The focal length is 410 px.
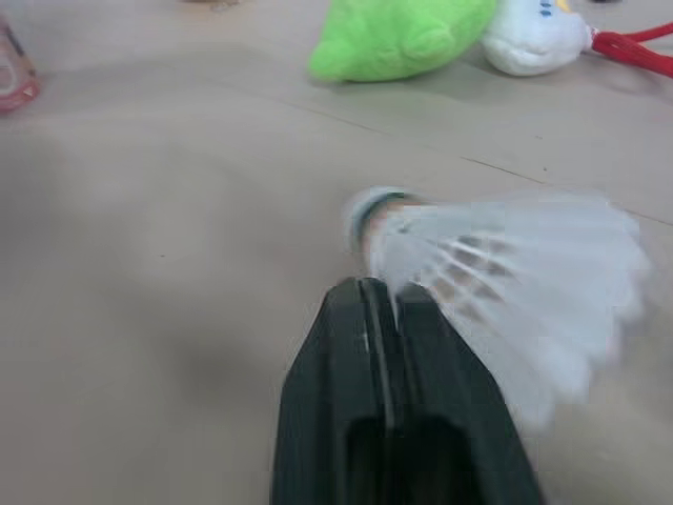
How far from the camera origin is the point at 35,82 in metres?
0.264

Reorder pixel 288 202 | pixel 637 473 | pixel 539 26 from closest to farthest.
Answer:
pixel 637 473 < pixel 288 202 < pixel 539 26

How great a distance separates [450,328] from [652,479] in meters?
0.072

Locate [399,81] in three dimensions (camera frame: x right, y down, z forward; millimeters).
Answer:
(37, -104, 251)

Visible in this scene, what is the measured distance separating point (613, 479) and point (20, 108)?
354 millimetres

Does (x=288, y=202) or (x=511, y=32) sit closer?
(x=288, y=202)

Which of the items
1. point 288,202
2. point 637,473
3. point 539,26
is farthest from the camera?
point 539,26

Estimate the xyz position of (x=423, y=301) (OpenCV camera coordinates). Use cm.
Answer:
(1.6, 0.9, 7.8)

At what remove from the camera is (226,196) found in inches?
7.32

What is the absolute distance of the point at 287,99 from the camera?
25.0 cm

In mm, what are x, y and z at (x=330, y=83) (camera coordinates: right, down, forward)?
(-5, -105, 257)

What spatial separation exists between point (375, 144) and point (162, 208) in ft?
0.345

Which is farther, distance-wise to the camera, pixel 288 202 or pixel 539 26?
pixel 539 26

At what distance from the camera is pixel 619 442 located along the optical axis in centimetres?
10.3

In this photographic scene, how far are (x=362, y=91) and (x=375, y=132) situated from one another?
0.154ft

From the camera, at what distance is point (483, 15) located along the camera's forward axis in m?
0.223

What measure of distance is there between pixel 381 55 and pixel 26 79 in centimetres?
22.0

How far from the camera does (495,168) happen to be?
0.186 metres

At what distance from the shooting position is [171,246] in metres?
0.166

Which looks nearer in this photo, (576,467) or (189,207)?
(576,467)

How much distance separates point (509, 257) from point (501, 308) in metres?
0.018

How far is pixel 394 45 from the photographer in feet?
0.713

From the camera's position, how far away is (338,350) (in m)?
0.066
